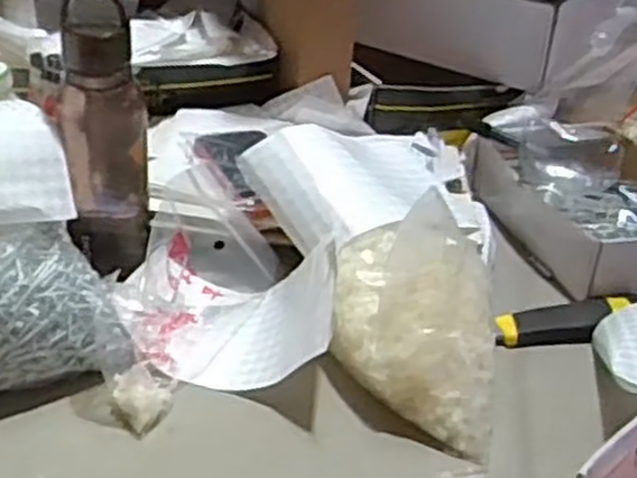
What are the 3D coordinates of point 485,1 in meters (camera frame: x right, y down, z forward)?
(0.177, -0.253, 0.917)

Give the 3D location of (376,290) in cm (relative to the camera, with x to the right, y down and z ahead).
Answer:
(4.2, 3.7, 62.7)

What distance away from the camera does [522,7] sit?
0.91 meters

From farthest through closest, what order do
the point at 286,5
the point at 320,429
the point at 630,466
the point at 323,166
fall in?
1. the point at 286,5
2. the point at 323,166
3. the point at 320,429
4. the point at 630,466

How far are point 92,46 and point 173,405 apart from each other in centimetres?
26.3

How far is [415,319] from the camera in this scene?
1.966 ft

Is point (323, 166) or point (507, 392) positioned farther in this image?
point (323, 166)

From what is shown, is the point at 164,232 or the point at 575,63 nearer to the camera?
the point at 164,232

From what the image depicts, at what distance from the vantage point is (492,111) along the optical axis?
0.95 metres

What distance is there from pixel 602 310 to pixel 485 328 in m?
0.15

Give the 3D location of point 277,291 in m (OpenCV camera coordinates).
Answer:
(-0.034, 0.043, 0.717)

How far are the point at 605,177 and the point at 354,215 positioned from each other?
12.42 inches

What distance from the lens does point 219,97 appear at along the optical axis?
3.077 ft

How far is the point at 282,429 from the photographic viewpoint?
23.92 inches

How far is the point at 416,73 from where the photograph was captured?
3.051 feet

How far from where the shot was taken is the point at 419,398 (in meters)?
0.59

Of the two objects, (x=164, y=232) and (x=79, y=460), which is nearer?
(x=79, y=460)

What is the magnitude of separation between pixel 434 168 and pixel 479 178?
55 millimetres

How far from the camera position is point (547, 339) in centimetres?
70.0

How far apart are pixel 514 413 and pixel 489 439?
3.7 cm

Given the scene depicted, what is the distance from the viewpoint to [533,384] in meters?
0.66

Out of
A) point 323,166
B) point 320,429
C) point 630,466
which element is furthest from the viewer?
point 323,166

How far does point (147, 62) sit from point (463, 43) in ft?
1.12
